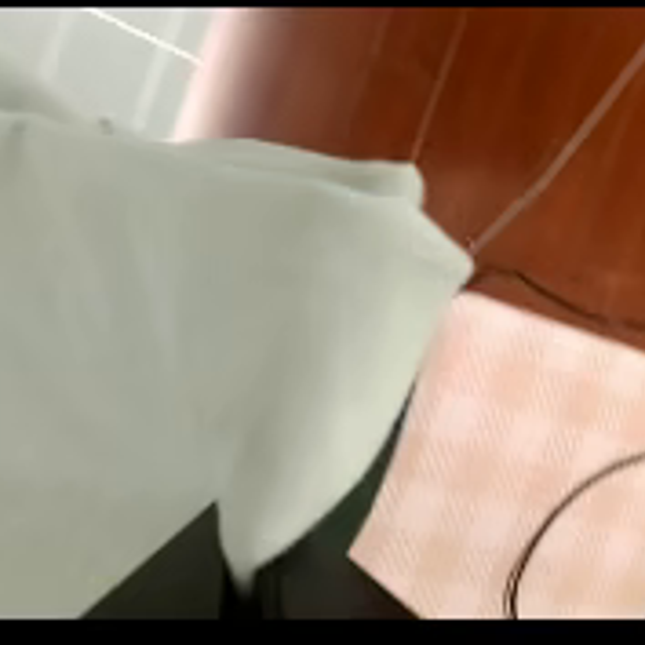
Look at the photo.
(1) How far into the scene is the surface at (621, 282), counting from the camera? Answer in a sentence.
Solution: Its depth is about 57.2 centimetres.
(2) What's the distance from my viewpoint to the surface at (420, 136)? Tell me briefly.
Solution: Maybe 50.7 centimetres.
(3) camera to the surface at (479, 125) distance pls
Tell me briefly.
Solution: Around 52.1 centimetres.
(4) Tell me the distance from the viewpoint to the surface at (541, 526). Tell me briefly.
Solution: Estimated at 54.4 centimetres.
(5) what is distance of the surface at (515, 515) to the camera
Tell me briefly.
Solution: About 53.3 centimetres.
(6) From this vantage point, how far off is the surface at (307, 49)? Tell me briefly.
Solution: 47.5 centimetres or so.
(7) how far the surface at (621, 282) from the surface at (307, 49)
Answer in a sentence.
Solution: My estimate is 25.8 centimetres.
